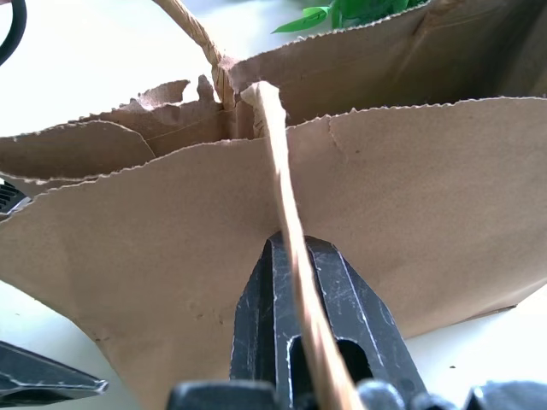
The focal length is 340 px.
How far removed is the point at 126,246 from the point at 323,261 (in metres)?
0.057

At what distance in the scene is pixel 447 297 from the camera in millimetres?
141

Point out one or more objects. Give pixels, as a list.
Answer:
- twisted cord handle [278,179]

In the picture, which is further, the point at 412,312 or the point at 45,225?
the point at 412,312

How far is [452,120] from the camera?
0.293ft

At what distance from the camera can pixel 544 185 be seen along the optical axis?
10.9cm

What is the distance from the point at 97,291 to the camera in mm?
107

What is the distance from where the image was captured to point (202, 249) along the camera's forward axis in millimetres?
102

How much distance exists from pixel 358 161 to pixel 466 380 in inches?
5.48

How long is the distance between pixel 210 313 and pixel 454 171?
92 mm

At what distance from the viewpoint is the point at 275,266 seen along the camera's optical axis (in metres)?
0.074

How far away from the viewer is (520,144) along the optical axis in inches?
3.84

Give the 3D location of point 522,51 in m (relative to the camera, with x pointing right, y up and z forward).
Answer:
(0.102, 0.062, 0.133)

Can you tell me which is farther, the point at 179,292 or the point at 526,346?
the point at 526,346

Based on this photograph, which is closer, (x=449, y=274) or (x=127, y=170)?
(x=127, y=170)

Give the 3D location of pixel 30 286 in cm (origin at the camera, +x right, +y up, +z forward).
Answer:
(-7.3, -2.5, 10.2)

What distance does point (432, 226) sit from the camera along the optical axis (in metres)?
0.110
